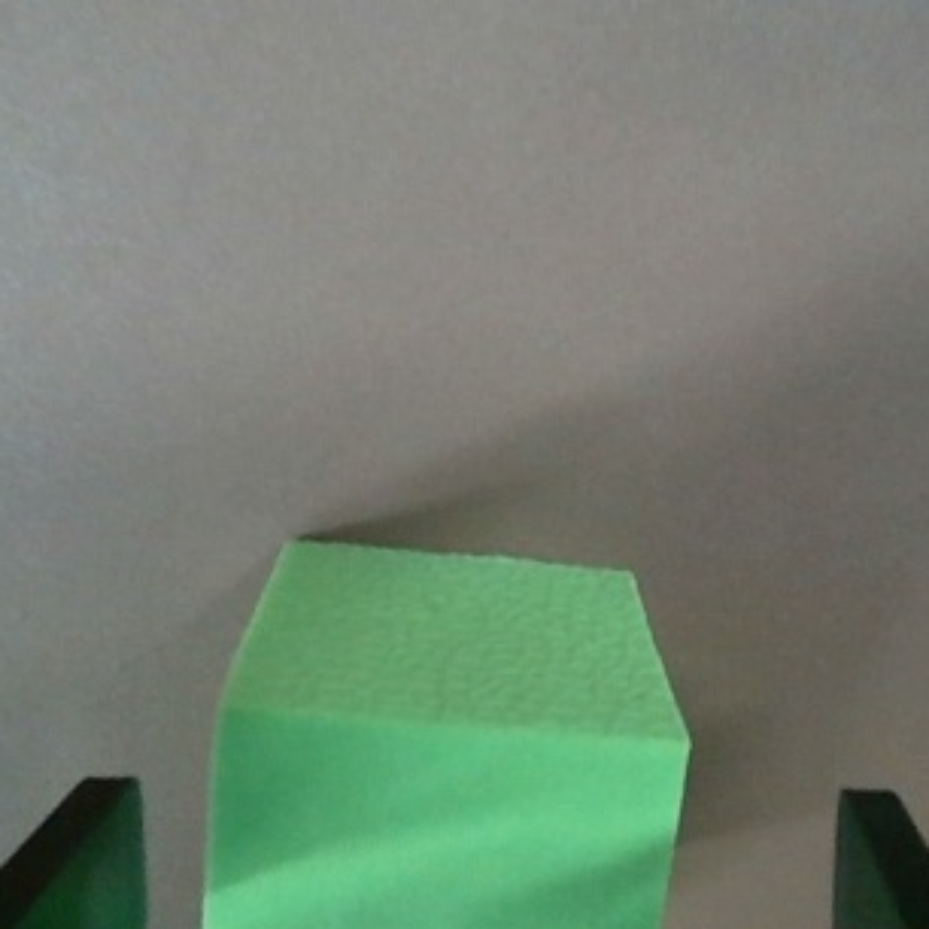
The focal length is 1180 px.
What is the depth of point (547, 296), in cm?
19.1
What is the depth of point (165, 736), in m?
0.206
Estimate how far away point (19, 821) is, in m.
0.208
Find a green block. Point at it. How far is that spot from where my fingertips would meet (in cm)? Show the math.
Where the fingertips would meet: pixel (491, 846), depth ≈ 16.4 cm
Green block: pixel (450, 754), depth ≈ 14.1 cm
Forward = object depth − fingertip depth = 14.1 − 16.4 = -2.3 cm
Right of the fingertips ≈ -0.3 cm
Down from the fingertips ≈ -2.0 cm
Distance = √(forward² + right² + down²) = √((-2.3)² + (-0.3)² + (-2.0)²) = 3.1 cm
